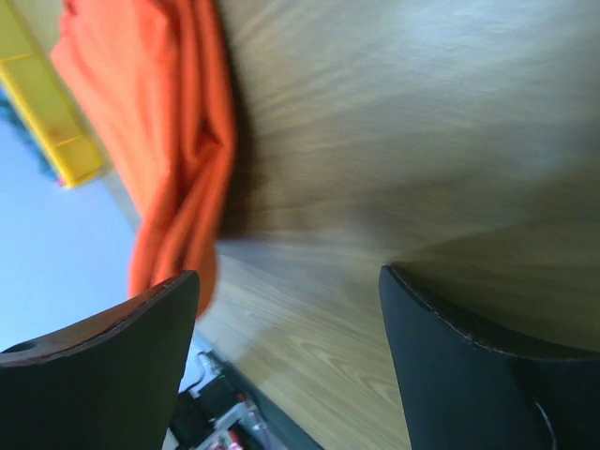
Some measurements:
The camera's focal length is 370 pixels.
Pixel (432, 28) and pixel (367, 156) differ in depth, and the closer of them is pixel (432, 28).
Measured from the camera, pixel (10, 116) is 0.58m away.
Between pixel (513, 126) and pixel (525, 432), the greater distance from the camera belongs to pixel (513, 126).
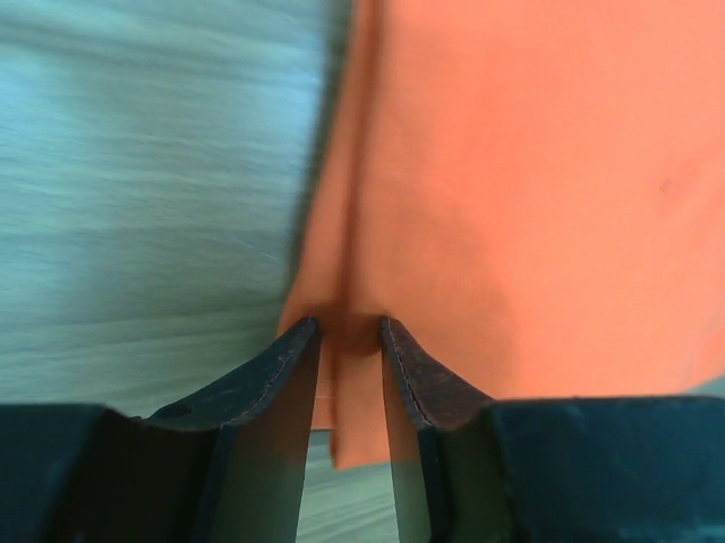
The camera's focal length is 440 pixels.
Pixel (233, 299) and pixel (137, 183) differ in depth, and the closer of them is pixel (137, 183).
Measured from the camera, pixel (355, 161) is 0.13m away.
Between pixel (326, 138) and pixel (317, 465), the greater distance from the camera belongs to pixel (317, 465).
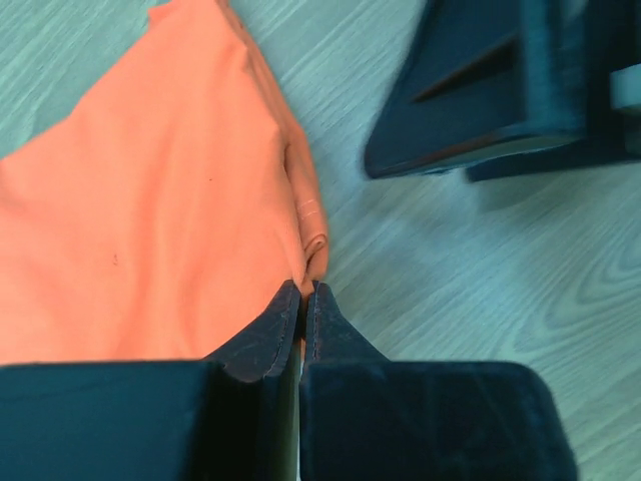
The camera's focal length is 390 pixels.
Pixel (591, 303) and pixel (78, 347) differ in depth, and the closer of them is pixel (591, 303).
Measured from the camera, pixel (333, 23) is 0.22m away.
